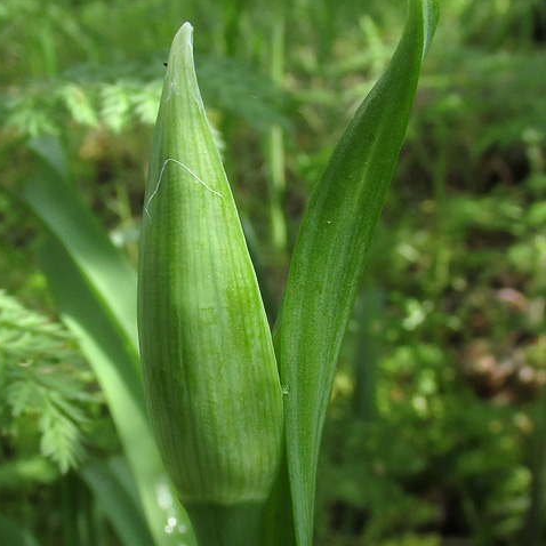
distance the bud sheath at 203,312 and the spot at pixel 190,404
Best guess: 1.1 centimeters.
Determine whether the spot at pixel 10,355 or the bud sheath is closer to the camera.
The bud sheath.
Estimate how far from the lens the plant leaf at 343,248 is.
15.0 centimeters, roughly.
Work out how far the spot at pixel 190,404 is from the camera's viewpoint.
The camera is 13.9 centimeters from the spot at pixel 190,404.
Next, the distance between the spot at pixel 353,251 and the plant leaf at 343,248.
Roughly 0.2 centimeters in a straight line.
